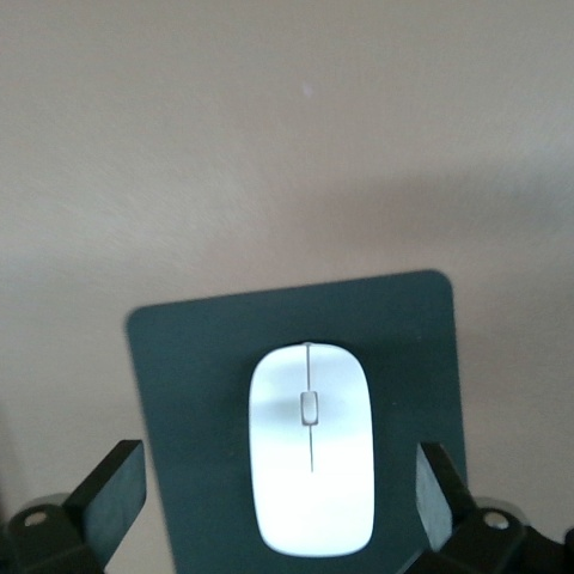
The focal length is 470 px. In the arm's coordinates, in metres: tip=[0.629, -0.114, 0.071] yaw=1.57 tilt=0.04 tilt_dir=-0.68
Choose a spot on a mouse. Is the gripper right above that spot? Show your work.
Mouse: pixel (313, 459)
Where the gripper would land: (290, 413)
Gap right in the picture ~ 0.010 m
Gap up in the picture ~ -0.023 m
Picture right, in the arm's axes = (cos(yaw), sin(yaw)) = (cos(1.57), sin(1.57)) = (0.001, 1.000)
Picture up, in the arm's axes = (-sin(yaw), cos(yaw)) = (-1.000, 0.001)
Move = gap right * picture right + gap up * picture up = 0.010 * (0.001, 1.000) + (-0.023) * (-1.000, 0.001) = (0.023, 0.010) m
Target = tip + move = (0.629, -0.114) + (0.023, 0.010) = (0.652, -0.104) m
Length of the move = sqrt(0.023**2 + 0.010**2) = 0.025 m
Lined up (within 0.02 m)? 0.025 >= 0.02, so no
